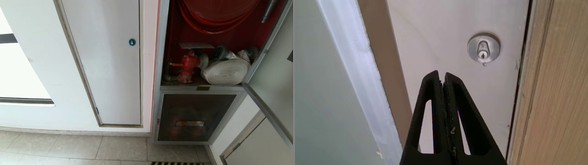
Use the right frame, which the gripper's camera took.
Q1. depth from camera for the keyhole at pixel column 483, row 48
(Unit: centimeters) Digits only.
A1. 36

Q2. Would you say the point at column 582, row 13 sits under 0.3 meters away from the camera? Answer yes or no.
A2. yes

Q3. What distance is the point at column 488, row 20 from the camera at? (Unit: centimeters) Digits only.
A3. 33

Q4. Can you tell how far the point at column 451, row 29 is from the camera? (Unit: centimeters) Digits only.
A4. 35

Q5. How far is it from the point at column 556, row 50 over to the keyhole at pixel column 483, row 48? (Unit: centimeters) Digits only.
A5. 17

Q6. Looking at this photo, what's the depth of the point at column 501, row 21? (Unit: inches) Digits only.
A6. 13

